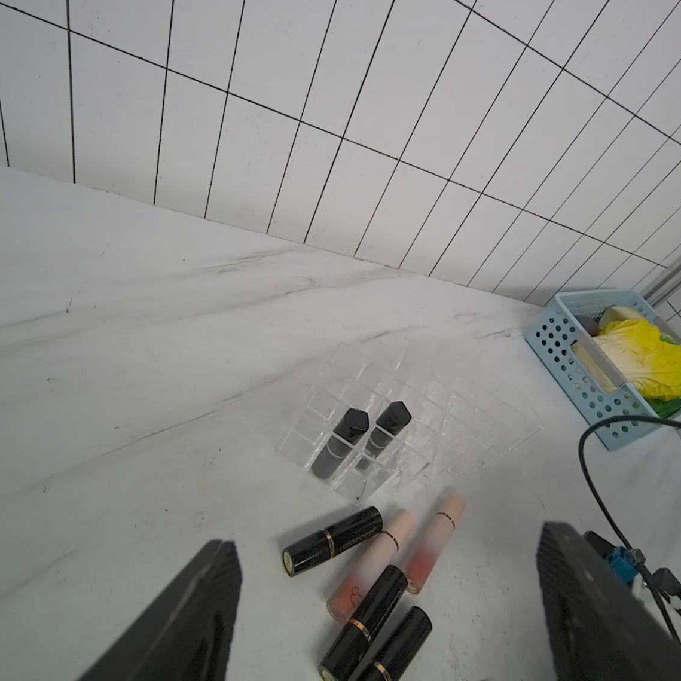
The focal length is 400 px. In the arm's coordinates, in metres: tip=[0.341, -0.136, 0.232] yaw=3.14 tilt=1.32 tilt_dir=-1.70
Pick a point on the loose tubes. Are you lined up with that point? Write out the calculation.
Loose tubes: pixel (332, 539)
Going straight down, the gripper lands: below the image
Offset right in the image ~ 0.068 m
Offset up in the image ~ 0.079 m
Image right, in the arm's axes = (cos(yaw), sin(yaw)) = (cos(3.14), sin(3.14)) = (-1.000, 0.002)
Image up, in the arm's axes = (-sin(yaw), cos(yaw)) = (-0.002, -1.000)
Move = offset right * image right + offset up * image up = 0.068 * (-1.000, 0.002) + 0.079 * (-0.002, -1.000) = (-0.068, -0.079) m
Target = tip + move = (0.341, -0.136) + (-0.068, -0.079) = (0.273, -0.215) m
Length of the move = sqrt((-0.068)**2 + (-0.079)**2) = 0.104 m
Lined up (within 0.02 m)? 0.104 >= 0.02, so no
